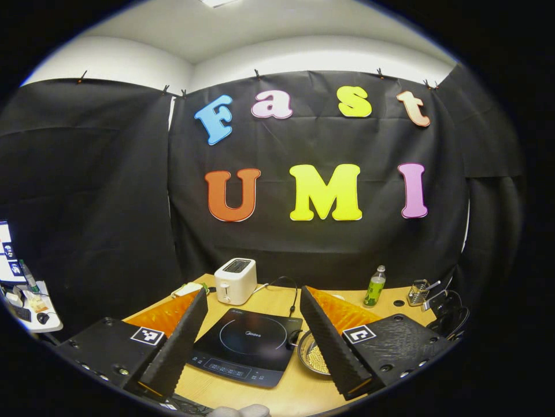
In this photo, does the spot at pixel column 402, row 292 lie less than 100 centimetres from the point the shot was taken from? (Y/N)
Answer: Y.
How long would a straight line from the spot at pixel column 236, row 168 to the spot at pixel column 402, row 292 be? Measure in cm. Leave out the unit.
Answer: 104.9
In the actual world, the spot at pixel column 254, row 107 is how far from the spot at pixel column 327, row 218? Measure in cm. Leave out the unit.
Answer: 75.1
Does the spot at pixel column 144, row 168 fall at a range of less than 60 centimetres from the camera? (Y/N)
Answer: N.
Depth estimate for the spot at pixel column 254, row 107, please. Measure in cm. Leave out the unit.
Answer: 85.3
please estimate depth for the spot at pixel column 236, row 168
Measure in cm. Leave out the unit.
Answer: 89.8
Calculate the distance from the spot at pixel column 150, row 266 to the spot at pixel column 144, row 168. Measure in cm. Leave out the unit.
Answer: 62.6
How much distance separates the camera from the spot at pixel column 282, row 262? Measure in cm. Leave out the unit.
Answer: 87.5
